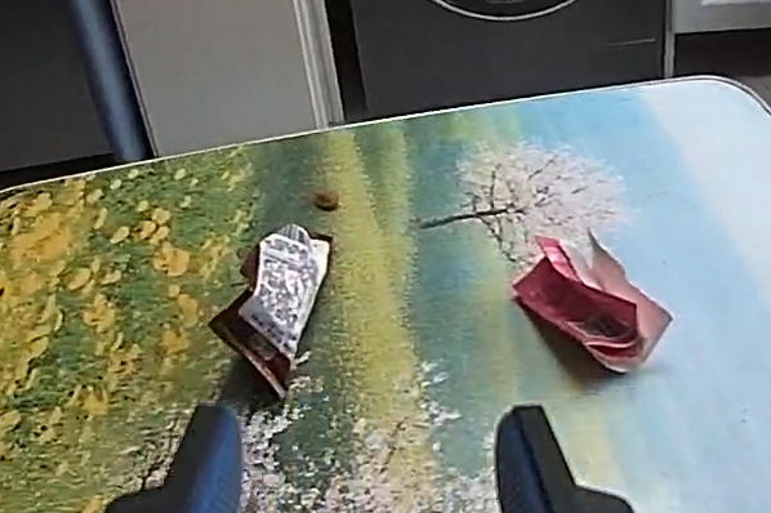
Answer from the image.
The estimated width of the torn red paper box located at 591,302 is 4.0 cm.
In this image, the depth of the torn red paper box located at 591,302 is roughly 34.3 cm.
